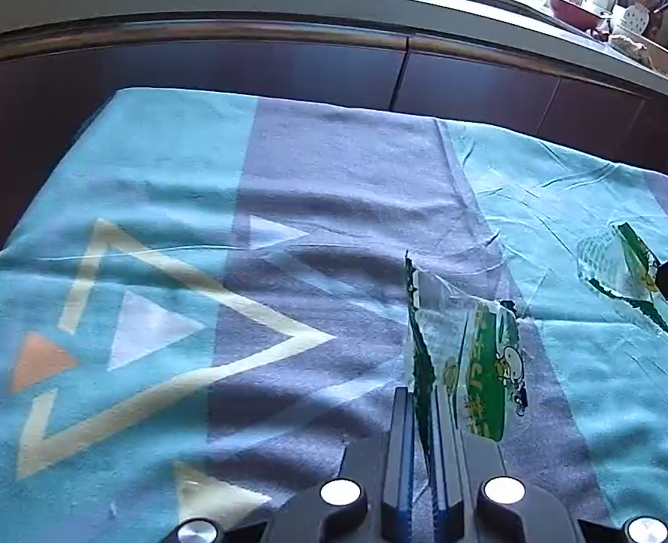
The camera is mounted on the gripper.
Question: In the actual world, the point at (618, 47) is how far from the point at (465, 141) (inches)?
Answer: roughly 32.9 in

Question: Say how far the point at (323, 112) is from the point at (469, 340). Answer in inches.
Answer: roughly 11.5 in

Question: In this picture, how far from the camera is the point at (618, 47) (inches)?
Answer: roughly 33.8 in

